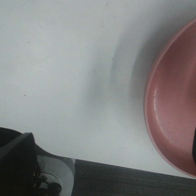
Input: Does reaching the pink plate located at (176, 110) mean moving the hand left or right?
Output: right
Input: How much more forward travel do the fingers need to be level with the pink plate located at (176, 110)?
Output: 4.7in
